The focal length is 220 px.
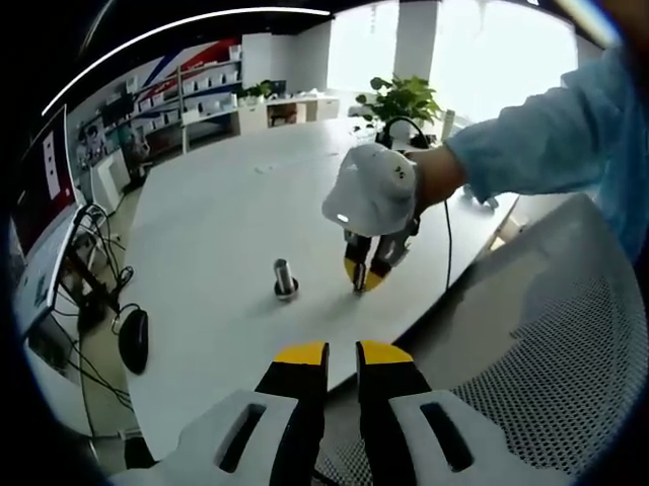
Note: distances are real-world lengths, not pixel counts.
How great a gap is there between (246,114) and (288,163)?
2402 mm

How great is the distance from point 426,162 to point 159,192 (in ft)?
2.609

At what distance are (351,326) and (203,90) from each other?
539.2cm

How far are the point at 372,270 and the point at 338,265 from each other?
0.314ft

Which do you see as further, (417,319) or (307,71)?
(307,71)

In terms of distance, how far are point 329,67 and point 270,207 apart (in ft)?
14.549

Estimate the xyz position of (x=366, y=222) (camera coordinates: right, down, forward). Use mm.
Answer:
(23, -19, 170)

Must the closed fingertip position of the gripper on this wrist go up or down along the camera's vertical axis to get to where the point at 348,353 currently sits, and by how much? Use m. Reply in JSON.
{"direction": "down", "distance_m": 0.086}

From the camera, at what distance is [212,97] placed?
3.301m

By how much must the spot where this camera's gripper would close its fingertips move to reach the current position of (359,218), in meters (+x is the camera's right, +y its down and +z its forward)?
(0.019, -0.073, 0.045)

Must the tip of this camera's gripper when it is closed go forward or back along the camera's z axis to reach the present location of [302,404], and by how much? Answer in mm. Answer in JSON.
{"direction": "back", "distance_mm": 65}

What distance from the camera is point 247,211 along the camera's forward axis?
455mm

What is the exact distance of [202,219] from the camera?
43.1 centimetres

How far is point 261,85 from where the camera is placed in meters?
2.437

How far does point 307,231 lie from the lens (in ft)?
1.351

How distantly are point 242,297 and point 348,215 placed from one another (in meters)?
0.223

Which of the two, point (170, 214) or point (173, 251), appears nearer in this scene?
point (173, 251)

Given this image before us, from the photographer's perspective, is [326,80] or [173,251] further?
[326,80]

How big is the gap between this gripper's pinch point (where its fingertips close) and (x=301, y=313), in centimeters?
17.6

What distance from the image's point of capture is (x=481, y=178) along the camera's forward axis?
187mm

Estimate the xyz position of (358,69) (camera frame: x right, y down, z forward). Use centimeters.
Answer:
(35.3, -311.4, 280.6)

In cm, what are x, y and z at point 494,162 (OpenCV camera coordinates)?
(16.4, -8.8, 16.9)

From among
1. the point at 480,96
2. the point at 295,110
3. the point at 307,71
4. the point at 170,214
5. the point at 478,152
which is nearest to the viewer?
the point at 478,152

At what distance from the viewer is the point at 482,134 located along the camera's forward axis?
0.541 feet

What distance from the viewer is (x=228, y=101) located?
2.304 m

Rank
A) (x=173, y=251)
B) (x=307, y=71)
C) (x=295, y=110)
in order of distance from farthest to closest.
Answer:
1. (x=307, y=71)
2. (x=295, y=110)
3. (x=173, y=251)

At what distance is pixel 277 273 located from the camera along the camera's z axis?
0.268m
